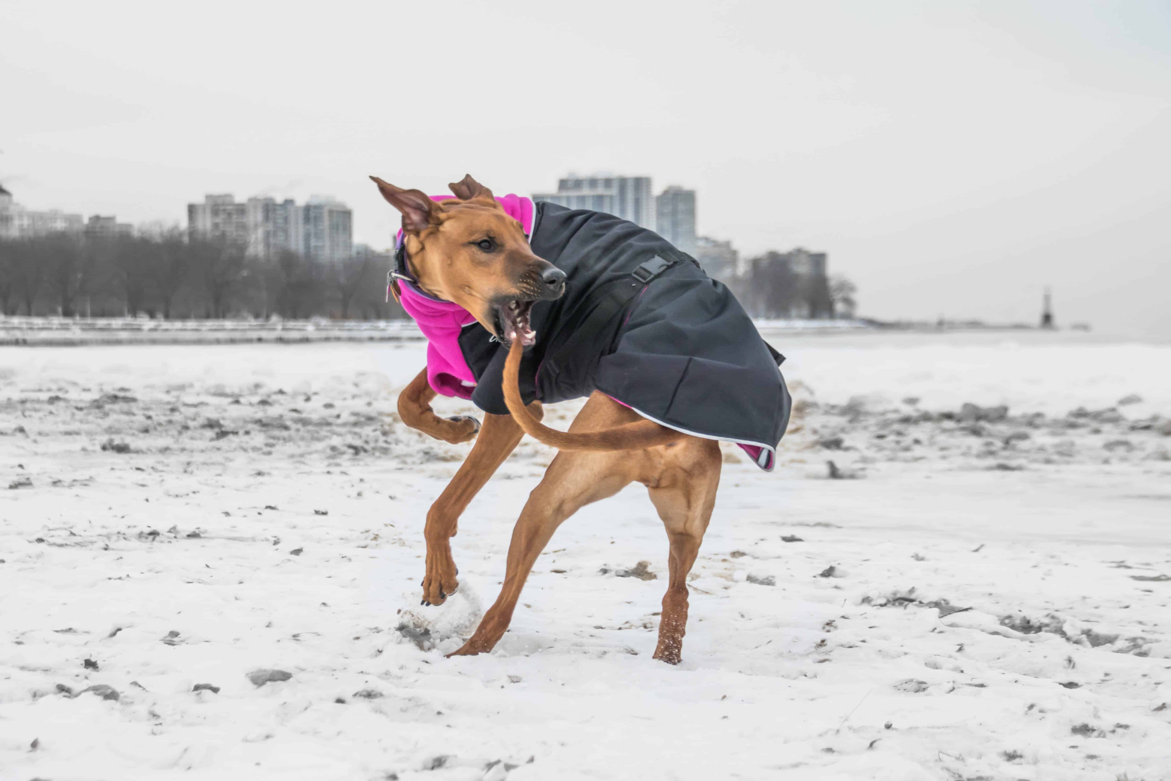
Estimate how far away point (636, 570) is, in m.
4.836
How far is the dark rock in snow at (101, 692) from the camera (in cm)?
284.8
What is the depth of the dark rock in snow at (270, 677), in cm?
307.2
